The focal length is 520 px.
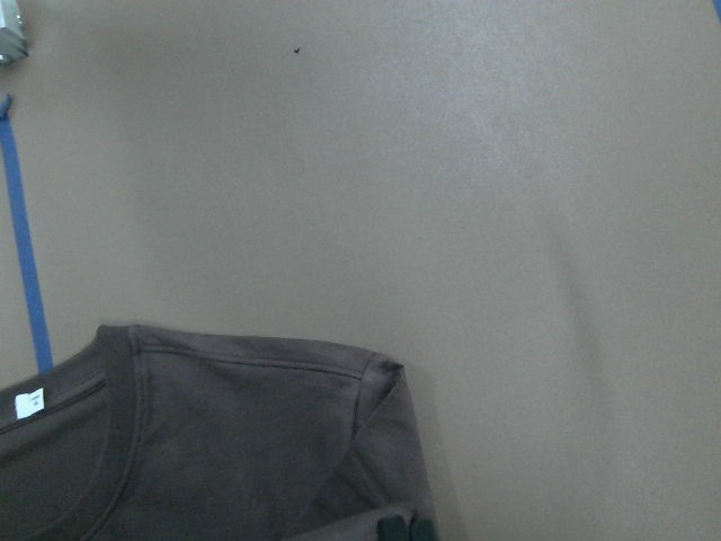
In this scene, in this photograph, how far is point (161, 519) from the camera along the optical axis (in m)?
0.28

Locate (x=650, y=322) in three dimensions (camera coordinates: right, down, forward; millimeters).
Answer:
(138, 26, 250)

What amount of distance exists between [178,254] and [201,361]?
0.197 feet

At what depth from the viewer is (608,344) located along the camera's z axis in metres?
0.25

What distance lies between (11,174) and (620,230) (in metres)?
0.34

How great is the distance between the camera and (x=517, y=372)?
0.842 feet

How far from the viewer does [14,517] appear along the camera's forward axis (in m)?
0.29

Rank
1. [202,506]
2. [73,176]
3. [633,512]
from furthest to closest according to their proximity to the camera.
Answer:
1. [73,176]
2. [202,506]
3. [633,512]

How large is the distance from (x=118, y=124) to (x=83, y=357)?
0.13 m

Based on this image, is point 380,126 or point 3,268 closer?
point 380,126

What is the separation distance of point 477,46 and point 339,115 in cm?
8.1

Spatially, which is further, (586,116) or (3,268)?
(3,268)

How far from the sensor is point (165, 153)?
29.4cm

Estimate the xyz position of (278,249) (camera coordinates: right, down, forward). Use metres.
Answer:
(-0.044, -0.010, 0.279)

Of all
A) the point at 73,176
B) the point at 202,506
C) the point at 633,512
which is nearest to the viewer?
the point at 633,512

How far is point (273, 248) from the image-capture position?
280 millimetres

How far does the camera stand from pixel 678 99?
257 millimetres

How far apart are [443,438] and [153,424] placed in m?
0.15

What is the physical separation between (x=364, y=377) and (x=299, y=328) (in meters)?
0.04

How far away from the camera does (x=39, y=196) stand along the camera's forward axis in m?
0.30

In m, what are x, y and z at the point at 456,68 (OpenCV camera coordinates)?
(0.050, -0.106, 0.275)

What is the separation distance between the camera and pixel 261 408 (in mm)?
272
